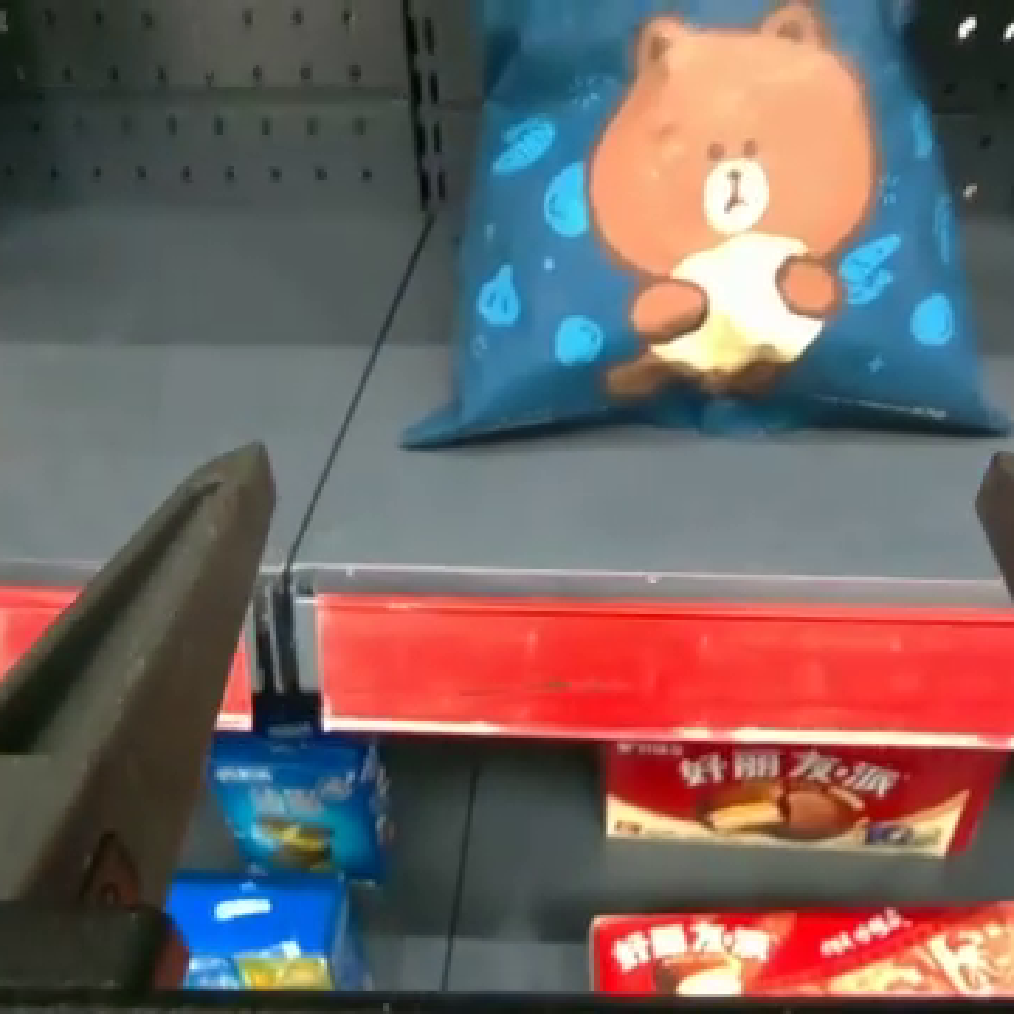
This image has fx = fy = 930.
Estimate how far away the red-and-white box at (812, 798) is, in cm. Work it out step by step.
True span ≈ 24.1 cm
Opposite edges: (605, 792), (985, 804)
Span in the image = √((985 - 605)² + (804 - 792)²) = 380 px
Distance = focal length · true span / span in the image = 930 · 24.1 / 380 = 59.0 cm
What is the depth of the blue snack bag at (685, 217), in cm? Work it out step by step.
True span ≈ 14.0 cm
Opposite edges: (469, 223), (953, 211)
Span in the image = √((953 - 469)² + (223 - 211)²) = 484 px
Distance = focal length · true span / span in the image = 930 · 14.0 / 484 = 26.9 cm
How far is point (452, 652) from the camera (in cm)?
25.9
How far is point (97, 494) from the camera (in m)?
0.290
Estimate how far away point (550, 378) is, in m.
0.263
